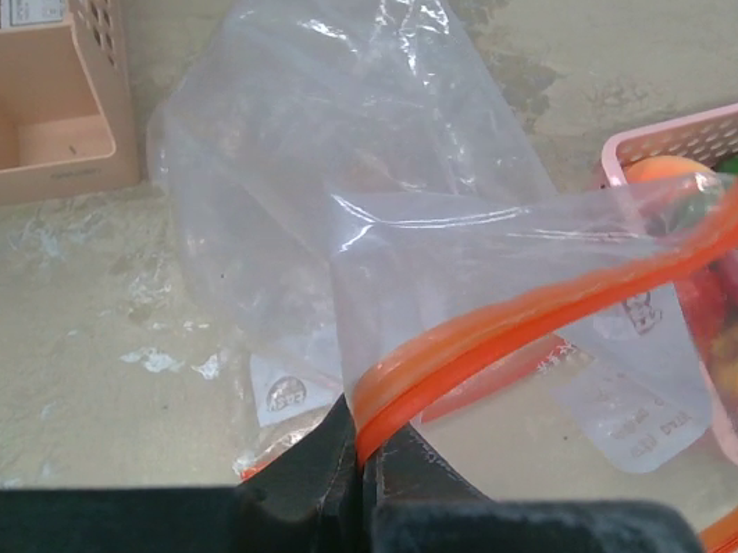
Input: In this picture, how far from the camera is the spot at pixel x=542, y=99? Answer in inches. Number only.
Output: 16.9
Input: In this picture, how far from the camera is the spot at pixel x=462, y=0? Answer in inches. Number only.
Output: 17.9
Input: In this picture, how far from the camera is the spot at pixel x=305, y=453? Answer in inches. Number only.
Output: 3.6
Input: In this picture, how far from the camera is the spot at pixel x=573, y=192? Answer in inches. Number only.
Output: 16.0
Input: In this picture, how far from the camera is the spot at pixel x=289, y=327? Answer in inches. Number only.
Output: 14.4
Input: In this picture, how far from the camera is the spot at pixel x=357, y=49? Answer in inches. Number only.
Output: 17.0
